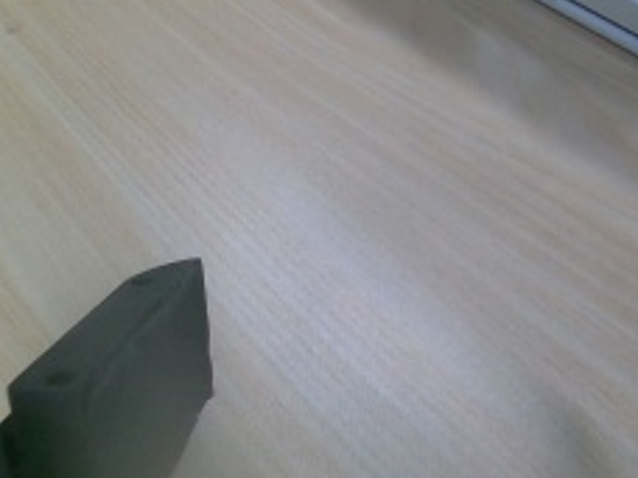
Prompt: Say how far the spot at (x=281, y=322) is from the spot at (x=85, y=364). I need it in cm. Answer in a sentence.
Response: The spot at (x=85, y=364) lies at a distance from the spot at (x=281, y=322) of about 7.4 cm.

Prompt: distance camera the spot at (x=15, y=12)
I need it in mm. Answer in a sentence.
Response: Along the camera's viewing axis, the spot at (x=15, y=12) is 220 mm out.

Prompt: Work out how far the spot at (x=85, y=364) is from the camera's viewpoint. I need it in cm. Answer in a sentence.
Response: In camera coordinates, the spot at (x=85, y=364) has a depth of 7.0 cm.

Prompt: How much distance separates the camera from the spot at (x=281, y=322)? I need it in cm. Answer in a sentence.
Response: The spot at (x=281, y=322) is at a depth of 14.3 cm.

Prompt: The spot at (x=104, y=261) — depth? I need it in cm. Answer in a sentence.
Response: Relative to the camera, the spot at (x=104, y=261) sits at a depth of 15.8 cm.

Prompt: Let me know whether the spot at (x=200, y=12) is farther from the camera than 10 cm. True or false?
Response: True.

